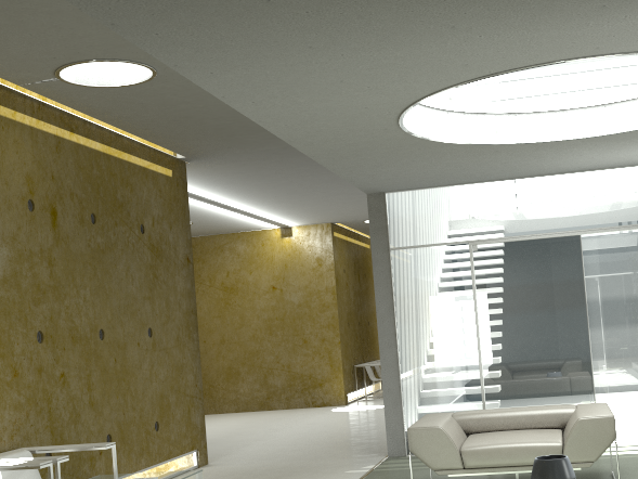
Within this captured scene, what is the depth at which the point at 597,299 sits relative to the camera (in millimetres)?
9238

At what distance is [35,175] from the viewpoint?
7557 mm

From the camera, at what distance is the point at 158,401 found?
9290 millimetres

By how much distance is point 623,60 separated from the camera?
6.45 metres

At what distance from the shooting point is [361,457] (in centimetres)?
977

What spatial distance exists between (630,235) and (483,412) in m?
2.79

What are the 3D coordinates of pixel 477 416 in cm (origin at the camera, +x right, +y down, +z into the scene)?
(125, 140, 750)

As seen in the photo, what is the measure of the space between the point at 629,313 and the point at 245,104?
16.5 feet

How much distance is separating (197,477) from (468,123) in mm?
3497

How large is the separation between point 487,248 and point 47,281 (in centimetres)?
429

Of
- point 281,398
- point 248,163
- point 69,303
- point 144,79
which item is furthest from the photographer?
point 281,398

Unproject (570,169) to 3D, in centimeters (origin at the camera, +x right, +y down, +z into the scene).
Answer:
(244, -68, 928)

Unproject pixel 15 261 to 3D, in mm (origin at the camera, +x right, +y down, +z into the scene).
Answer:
(-2208, 167, 7145)

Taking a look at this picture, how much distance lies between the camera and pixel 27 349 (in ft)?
23.5

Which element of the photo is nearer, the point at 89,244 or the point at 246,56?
the point at 246,56

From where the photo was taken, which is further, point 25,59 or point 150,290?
point 150,290

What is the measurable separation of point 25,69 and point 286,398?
11269 mm

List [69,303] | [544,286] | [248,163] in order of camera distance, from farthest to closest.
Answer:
1. [248,163]
2. [544,286]
3. [69,303]

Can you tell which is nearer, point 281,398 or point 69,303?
point 69,303

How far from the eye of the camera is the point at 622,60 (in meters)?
6.45

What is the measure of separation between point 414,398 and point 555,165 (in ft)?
8.89

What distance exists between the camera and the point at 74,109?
327 inches

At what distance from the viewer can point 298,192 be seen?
13.5 m
